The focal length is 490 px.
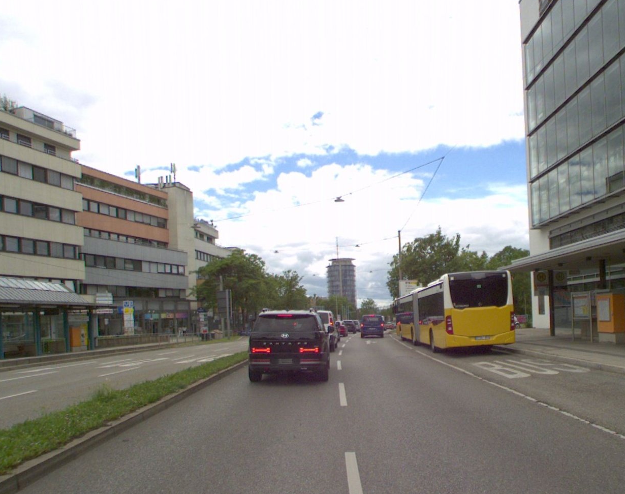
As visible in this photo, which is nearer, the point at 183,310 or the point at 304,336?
the point at 304,336

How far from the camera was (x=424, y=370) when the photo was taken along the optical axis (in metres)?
13.5

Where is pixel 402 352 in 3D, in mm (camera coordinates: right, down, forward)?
(3949, 4501, 20597)

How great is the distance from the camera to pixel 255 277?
7429 centimetres

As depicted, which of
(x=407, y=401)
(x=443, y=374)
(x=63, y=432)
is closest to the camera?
(x=63, y=432)

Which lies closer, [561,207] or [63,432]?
[63,432]

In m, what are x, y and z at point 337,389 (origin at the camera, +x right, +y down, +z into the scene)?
(0.57, 3.01, 10.21)

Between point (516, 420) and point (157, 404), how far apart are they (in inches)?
221

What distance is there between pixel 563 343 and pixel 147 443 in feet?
52.3

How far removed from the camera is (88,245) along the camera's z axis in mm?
65834

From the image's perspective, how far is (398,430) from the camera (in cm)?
645

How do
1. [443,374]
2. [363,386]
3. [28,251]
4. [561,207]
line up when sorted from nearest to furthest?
[363,386]
[443,374]
[561,207]
[28,251]

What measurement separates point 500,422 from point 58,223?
5837 cm

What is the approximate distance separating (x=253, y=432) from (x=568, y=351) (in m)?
11.6

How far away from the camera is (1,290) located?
32097 mm

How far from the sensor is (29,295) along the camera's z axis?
34429 millimetres

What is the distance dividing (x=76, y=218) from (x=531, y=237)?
5665 centimetres

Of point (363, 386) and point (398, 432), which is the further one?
point (363, 386)

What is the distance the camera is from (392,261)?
56.6 metres

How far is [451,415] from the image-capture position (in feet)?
23.9

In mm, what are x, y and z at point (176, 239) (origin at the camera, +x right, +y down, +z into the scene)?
(-21641, -734, 83390)

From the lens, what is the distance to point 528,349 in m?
16.2

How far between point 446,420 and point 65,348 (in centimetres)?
3505
